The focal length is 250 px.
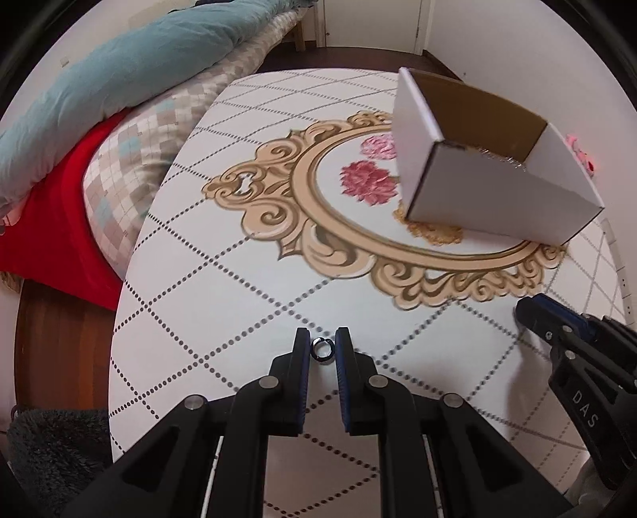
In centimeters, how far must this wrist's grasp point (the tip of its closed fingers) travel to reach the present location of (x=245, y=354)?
4.6

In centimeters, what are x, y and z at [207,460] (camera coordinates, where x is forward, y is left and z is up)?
(4.9, 3.3, -5.5)

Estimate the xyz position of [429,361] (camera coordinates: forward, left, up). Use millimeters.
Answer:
(126, -64, -53)

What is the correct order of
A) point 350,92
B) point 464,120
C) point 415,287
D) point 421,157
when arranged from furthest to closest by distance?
point 350,92 > point 464,120 > point 415,287 > point 421,157

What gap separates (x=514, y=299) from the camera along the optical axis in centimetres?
13.6

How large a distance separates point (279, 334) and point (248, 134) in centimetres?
19.5

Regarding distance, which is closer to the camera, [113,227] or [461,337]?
[461,337]

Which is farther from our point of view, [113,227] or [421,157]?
[113,227]

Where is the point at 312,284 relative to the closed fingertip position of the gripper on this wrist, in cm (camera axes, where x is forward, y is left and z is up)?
(1.7, 0.5, 2.6)

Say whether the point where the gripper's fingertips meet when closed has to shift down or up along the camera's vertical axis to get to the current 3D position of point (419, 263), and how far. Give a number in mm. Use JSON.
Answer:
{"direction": "up", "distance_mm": 40}

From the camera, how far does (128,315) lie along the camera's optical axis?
0.463 feet

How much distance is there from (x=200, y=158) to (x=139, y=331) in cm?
16.8

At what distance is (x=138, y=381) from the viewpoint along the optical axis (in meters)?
0.122

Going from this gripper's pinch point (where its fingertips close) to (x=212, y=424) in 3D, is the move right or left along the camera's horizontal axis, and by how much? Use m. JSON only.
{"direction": "left", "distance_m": 0.034}

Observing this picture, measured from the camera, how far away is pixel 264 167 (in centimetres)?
18.9

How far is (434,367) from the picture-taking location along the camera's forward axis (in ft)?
0.408

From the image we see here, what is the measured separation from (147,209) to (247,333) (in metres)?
0.195

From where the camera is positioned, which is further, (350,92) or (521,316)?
(350,92)

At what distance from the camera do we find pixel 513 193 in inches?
4.48

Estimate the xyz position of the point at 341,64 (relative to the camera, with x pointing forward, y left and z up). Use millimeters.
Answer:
(1203, -143, 1379)

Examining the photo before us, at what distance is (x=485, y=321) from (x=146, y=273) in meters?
0.247

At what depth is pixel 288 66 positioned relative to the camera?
3.978 ft

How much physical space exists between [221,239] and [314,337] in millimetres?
94

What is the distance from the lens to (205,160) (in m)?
0.200

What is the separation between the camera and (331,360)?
0.424 ft

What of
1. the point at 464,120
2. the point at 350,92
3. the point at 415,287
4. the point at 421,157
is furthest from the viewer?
the point at 350,92
